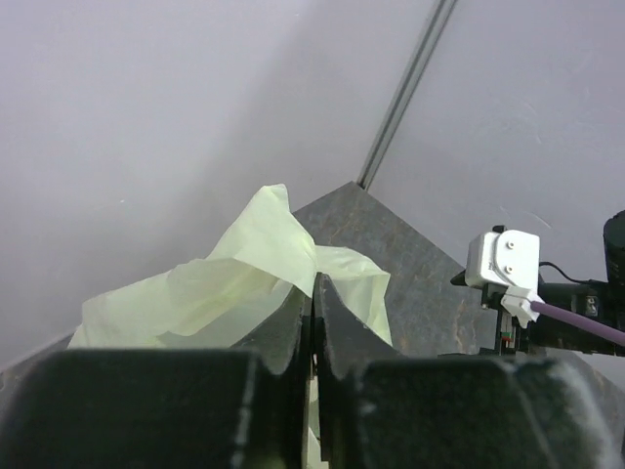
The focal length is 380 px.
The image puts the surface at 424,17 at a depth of 0.677 m.
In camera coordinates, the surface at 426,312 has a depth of 0.716 m.
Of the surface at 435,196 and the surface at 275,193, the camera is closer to the surface at 275,193.
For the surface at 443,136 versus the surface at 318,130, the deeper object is the surface at 443,136.
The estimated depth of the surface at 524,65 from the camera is 0.640 m.
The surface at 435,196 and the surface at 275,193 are 0.742 m apart.
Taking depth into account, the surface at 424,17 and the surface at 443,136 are 0.225 m apart.
